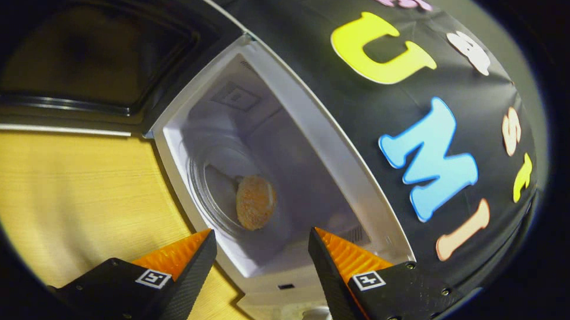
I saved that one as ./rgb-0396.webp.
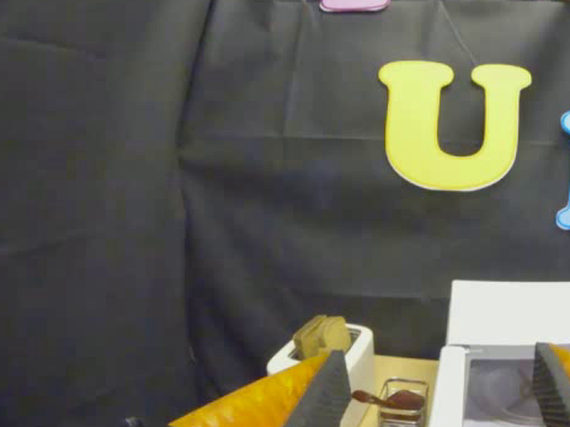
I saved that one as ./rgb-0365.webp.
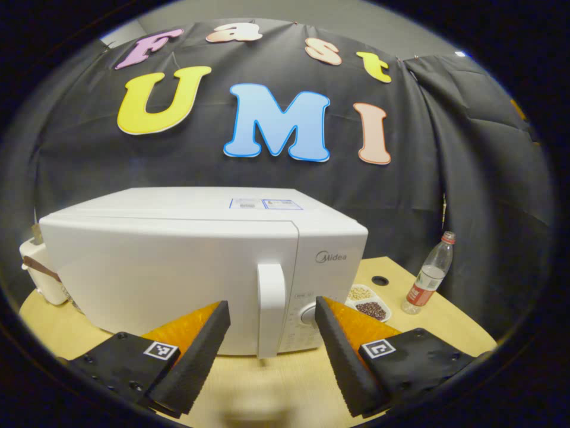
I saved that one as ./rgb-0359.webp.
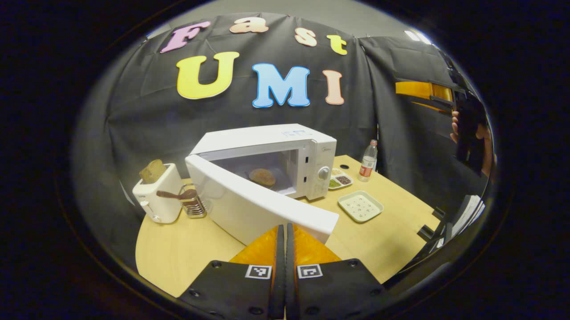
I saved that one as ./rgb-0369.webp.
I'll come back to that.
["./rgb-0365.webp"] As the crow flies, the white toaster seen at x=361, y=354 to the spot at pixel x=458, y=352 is 22.4 centimeters.
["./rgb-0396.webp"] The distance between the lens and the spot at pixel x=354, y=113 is 50.3 centimeters.
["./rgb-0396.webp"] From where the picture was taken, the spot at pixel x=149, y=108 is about 19.3 centimeters away.
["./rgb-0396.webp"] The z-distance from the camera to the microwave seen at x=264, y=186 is 31.3 centimeters.
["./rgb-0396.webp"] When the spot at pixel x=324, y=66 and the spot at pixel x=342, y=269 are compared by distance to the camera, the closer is the spot at pixel x=342, y=269.
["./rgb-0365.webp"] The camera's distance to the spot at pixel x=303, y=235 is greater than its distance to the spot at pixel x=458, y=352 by 48.6 centimeters.
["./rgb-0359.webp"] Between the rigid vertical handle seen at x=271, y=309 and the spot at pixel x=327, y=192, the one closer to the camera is the rigid vertical handle seen at x=271, y=309.
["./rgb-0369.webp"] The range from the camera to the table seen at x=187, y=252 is 25.9 centimeters.
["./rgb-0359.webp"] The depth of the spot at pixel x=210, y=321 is 9.6 centimeters.
